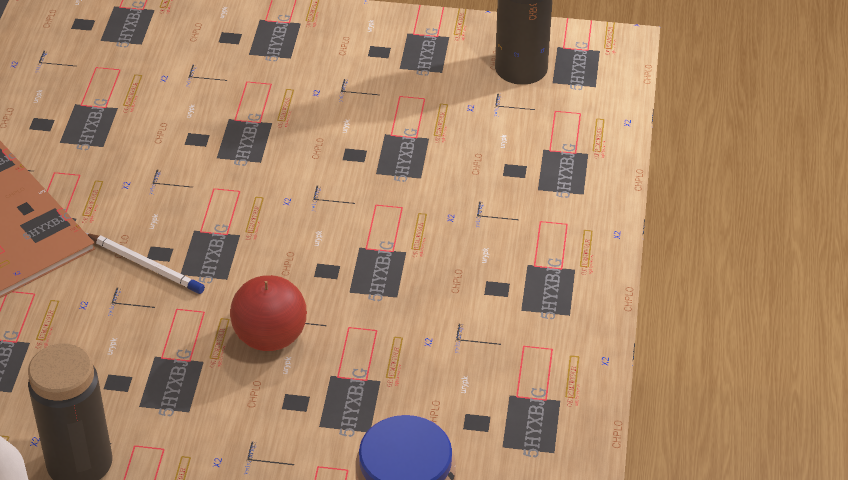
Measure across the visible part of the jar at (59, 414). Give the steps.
Real size ≈ 6.0 cm
Endpoints: (35, 419), (103, 407)
Size in the image = √((103 - 35)² + (419 - 407)²) = 69 px
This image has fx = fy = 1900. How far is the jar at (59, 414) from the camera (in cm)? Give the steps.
Depth = focal length × real size / size in the image = 1900 × 6.0 / 69 = 165.2 cm
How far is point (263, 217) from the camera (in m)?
1.98
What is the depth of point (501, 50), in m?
2.11
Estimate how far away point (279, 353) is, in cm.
185.1
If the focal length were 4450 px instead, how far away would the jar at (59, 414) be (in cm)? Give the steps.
Depth = focal length × real size / size in the image = 4450 × 6.0 / 69 = 387.0 cm
